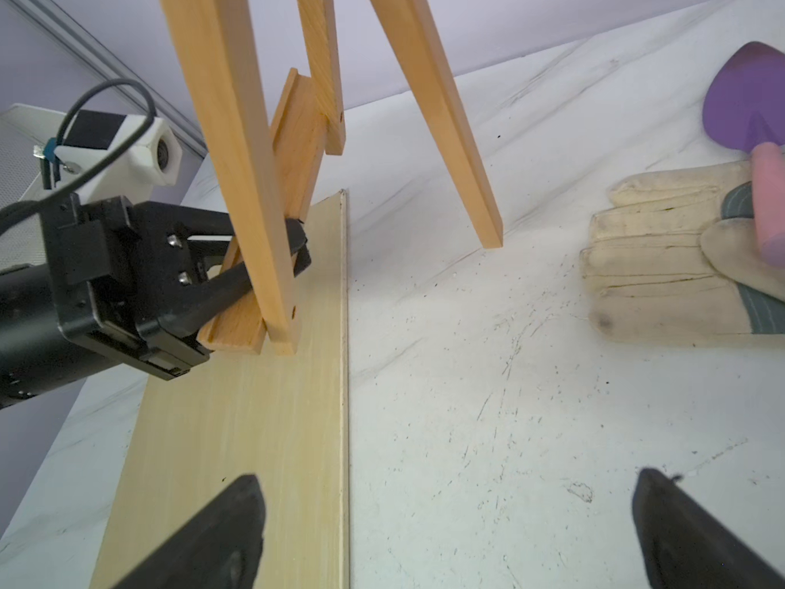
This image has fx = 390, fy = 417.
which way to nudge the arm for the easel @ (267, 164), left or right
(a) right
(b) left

b

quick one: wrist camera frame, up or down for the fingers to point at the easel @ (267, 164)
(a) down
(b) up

b

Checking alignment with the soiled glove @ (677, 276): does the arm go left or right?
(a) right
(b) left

a

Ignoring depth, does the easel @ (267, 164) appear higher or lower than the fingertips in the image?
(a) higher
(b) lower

a

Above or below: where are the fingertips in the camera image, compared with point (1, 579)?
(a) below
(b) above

b

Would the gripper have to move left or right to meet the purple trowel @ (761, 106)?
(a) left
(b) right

b

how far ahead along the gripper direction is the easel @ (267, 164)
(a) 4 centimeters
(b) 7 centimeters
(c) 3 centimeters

b

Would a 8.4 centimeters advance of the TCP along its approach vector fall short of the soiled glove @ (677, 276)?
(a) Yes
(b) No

a

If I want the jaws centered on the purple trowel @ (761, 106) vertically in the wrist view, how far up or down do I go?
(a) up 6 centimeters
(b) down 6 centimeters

a

